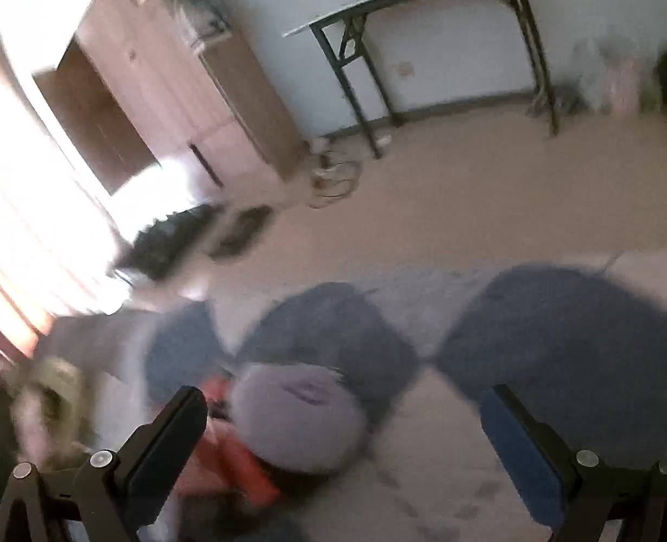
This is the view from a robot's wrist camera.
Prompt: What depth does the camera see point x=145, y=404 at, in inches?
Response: About 10.3 inches

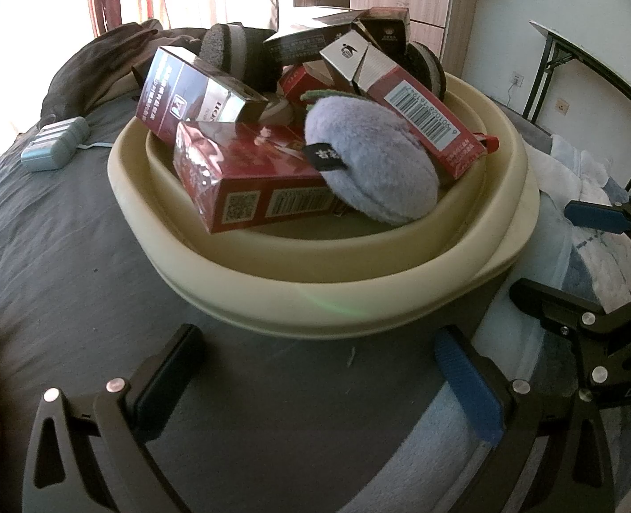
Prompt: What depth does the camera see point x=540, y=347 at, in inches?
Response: About 3.7 inches

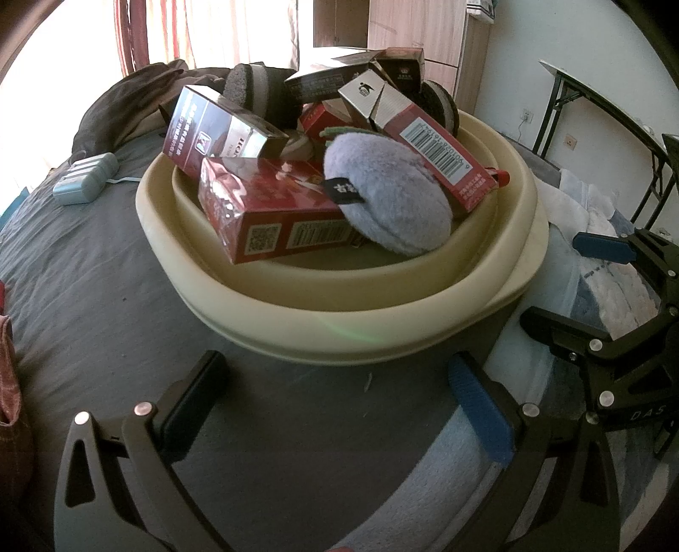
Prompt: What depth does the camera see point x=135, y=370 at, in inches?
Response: About 3.7 inches

